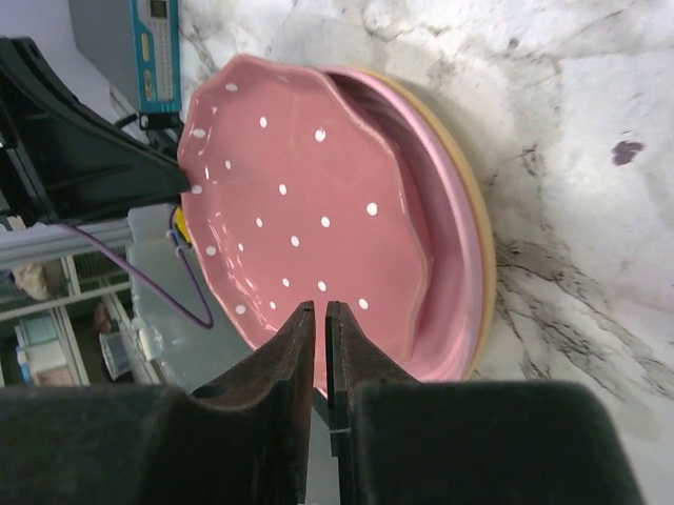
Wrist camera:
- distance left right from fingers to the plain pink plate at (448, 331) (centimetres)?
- 6 centimetres right.
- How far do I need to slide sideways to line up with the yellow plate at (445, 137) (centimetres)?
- 5 centimetres right.
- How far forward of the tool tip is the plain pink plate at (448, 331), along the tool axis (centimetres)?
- Roughly 2 centimetres.
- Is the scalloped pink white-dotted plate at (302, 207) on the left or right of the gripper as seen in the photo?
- Left.
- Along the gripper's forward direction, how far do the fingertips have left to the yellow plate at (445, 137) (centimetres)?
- Roughly 6 centimetres.
